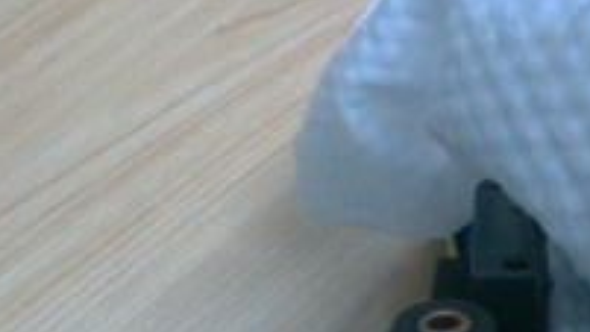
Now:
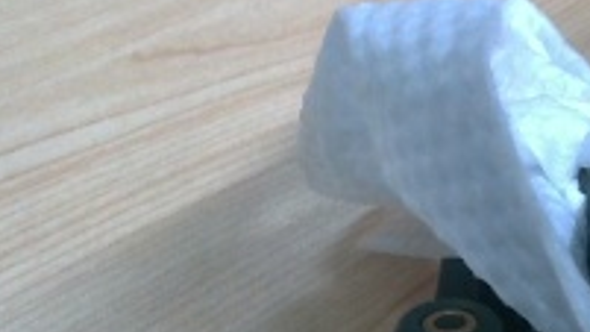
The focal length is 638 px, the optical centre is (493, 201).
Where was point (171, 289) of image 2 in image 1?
[280, 217]
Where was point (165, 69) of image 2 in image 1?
[245, 35]
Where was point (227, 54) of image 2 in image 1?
[293, 11]
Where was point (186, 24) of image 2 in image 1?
out of view
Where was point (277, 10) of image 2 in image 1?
out of view
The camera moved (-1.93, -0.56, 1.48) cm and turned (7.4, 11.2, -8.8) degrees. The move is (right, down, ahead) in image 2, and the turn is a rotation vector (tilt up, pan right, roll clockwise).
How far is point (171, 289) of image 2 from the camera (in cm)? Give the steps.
In image 1: (280, 217)
Lens distortion: small
Corrected for the turn = (280, 217) rotated by (-7.4, -11.2, 8.8) degrees = (121, 259)
Shift in x = 121 − 171 = -50 px
Pixels from centre = 121 − 493 = -372 px
Depth = (focal length × move right − pixels from centre × move ahead) ÷ shift = (638 × (-1.93) − (-372) × 1.48) ÷ (-50) = (-1231.34 − (-550.56)) ÷ (-50) = -680.78 ÷ (-50) = 13.6 cm
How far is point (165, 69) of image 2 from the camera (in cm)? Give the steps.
In image 1: (245, 35)
Lens distortion: small
Corrected for the turn = (245, 35) rotated by (-7.4, -11.2, 8.8) degrees = (124, 61)
Shift in x = 124 − 165 = -41 px
Pixels from centre = 124 − 493 = -369 px
Depth = (focal length × move right − pixels from centre × move ahead) ÷ shift = (638 × (-1.93) − (-369) × 1.48) ÷ (-41) = (-1231.34 − (-546.12)) ÷ (-41) = -685.22 ÷ (-41) = 16.7 cm
